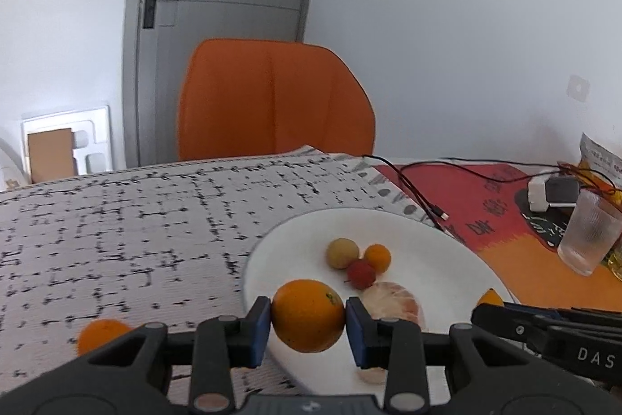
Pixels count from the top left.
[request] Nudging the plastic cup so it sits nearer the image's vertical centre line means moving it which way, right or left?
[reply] left
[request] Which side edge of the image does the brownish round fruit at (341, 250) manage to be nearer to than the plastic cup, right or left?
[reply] left
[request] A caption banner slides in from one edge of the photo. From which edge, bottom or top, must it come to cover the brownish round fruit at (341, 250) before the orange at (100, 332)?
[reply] top
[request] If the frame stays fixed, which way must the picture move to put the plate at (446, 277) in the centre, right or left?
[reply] left
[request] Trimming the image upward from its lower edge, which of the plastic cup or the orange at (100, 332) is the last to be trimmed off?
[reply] the plastic cup
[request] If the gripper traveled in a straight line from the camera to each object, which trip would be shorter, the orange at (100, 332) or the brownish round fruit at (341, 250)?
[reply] the orange
